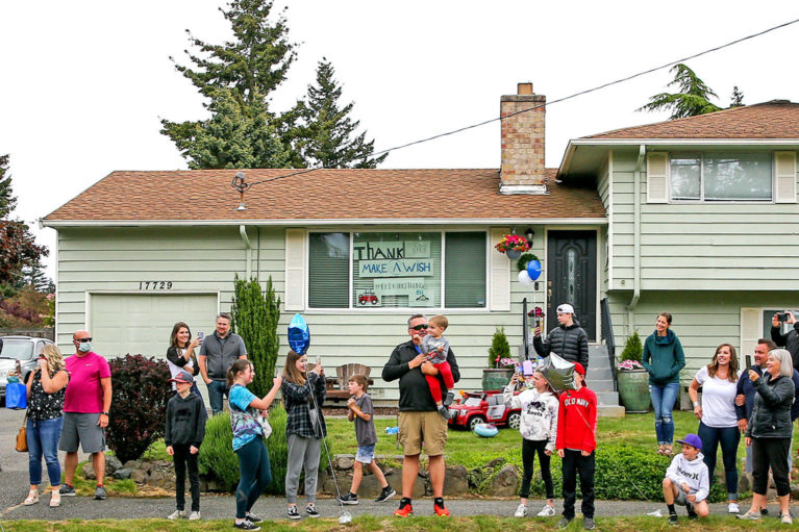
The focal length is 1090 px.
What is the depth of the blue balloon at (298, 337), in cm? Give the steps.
Edge pixels: (298, 313), (298, 354)
True span ~ 38.1 cm
Apparent span = 354 - 313 = 41 px
Depth = focal length * true span / apparent span = 1090 * 38.1 / 41 = 1012.9 cm
